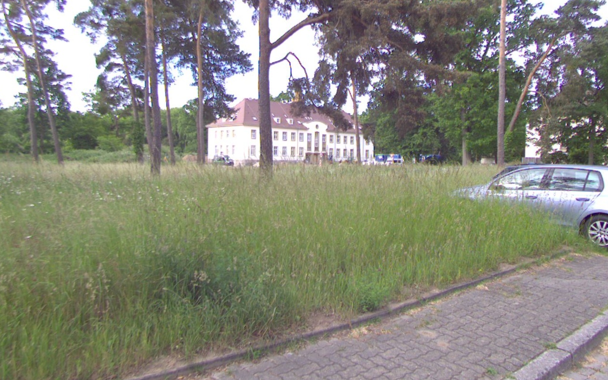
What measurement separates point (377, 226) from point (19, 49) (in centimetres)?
4864

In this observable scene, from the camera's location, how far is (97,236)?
4537 mm

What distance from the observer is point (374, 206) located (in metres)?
6.15

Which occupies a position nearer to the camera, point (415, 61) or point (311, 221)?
point (311, 221)

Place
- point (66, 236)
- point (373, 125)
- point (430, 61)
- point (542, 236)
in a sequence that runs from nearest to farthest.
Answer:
point (66, 236) < point (542, 236) < point (430, 61) < point (373, 125)

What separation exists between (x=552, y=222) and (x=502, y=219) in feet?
2.66

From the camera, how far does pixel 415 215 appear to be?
5.88 metres

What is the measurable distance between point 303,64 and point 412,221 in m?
9.84

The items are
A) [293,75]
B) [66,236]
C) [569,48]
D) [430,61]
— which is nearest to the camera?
[66,236]

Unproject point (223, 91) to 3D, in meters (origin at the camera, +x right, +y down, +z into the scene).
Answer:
(-9.14, -10.79, 53.33)

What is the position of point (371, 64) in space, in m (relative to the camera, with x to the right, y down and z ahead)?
(2.14, -3.81, 14.77)

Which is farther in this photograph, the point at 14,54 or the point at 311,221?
the point at 14,54

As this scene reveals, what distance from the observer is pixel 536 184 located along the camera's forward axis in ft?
27.9

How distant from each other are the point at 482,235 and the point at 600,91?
67451 millimetres

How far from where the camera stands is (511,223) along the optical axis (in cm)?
715

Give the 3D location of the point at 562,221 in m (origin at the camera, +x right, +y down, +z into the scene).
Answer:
(4.49, 0.52, 8.30)

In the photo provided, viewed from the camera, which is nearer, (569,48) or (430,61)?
(430,61)

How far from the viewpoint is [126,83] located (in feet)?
176

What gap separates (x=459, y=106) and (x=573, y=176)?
5110cm

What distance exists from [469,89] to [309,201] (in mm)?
59796

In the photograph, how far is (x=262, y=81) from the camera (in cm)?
1536

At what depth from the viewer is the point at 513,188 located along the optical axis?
8.05 metres

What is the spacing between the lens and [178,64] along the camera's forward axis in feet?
174
